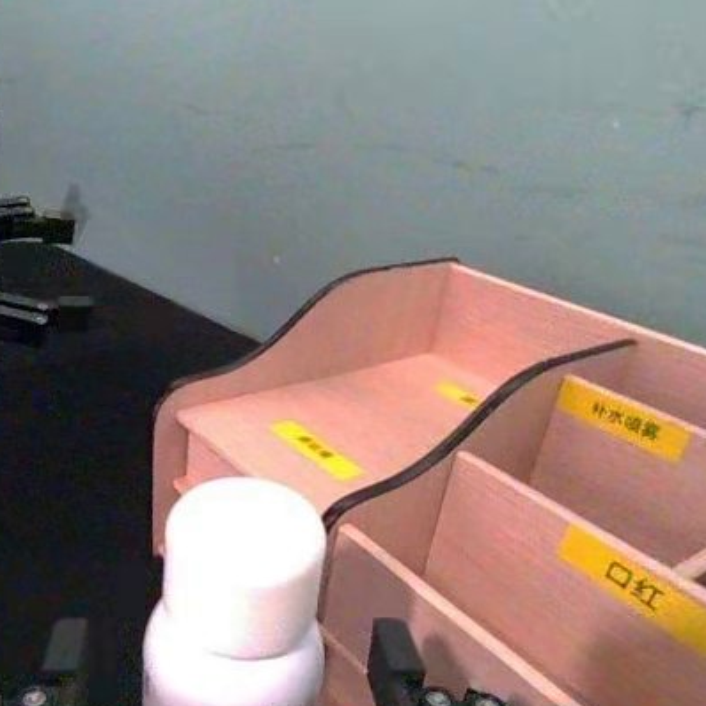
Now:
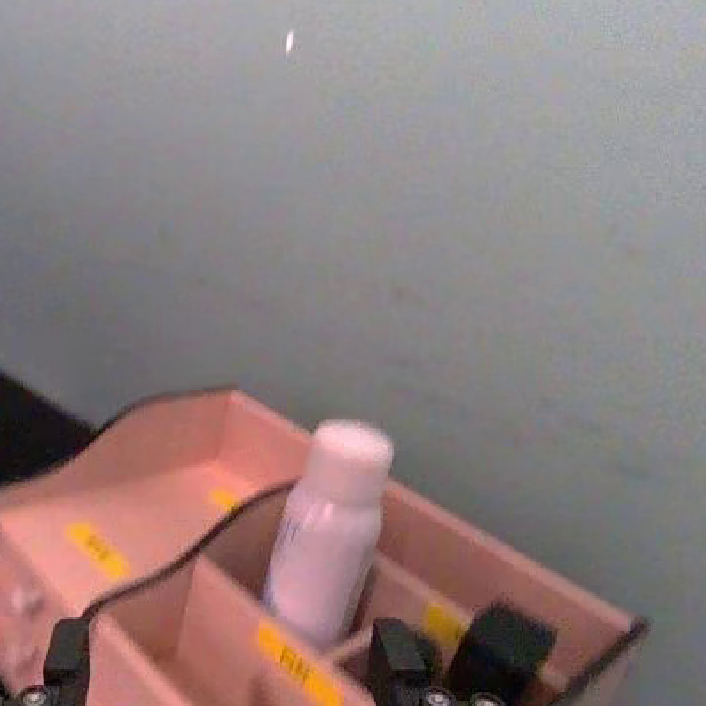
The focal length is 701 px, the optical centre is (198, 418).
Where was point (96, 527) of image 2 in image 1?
[307, 426]
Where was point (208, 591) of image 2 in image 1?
[476, 492]
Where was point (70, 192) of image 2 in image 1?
[222, 70]
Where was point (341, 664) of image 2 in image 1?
[701, 581]
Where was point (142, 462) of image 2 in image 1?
[348, 351]
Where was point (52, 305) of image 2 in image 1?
[205, 209]
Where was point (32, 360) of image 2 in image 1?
[185, 275]
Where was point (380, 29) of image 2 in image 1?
out of view
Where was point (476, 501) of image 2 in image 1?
out of view
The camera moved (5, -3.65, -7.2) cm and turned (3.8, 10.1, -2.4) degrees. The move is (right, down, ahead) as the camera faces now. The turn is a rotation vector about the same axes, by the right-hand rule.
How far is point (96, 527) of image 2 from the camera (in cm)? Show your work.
In image 1: (307, 426)
Lens distortion: small
Corrected for the turn = (307, 426) rotated by (-3.8, -10.1, 2.4) degrees = (181, 474)
Parallax in x = 181 - 96 = 85 px
Pixels from centre = 181 - 198 = -17 px
Depth = (focal length · move right - pixels from centre · move ahead) / parallax = (701 · 5 - (-17) · (-7.2)) / 85 = (3505 - 122.4) / 85 = 3382.6 / 85 = 39.8 cm
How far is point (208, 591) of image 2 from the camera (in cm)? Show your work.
In image 1: (476, 492)
Lens distortion: small
Corrected for the turn = (476, 492) rotated by (-3.8, -10.1, 2.4) degrees = (339, 543)
Parallax in x = 339 - 208 = 131 px
Pixels from centre = 339 - 198 = 141 px
Depth = (focal length · move right - pixels from centre · move ahead) / parallax = (701 · 5 - 141 · (-7.2)) / 131 = (3505 - (-1015.2)) / 131 = 4520.2 / 131 = 34.5 cm
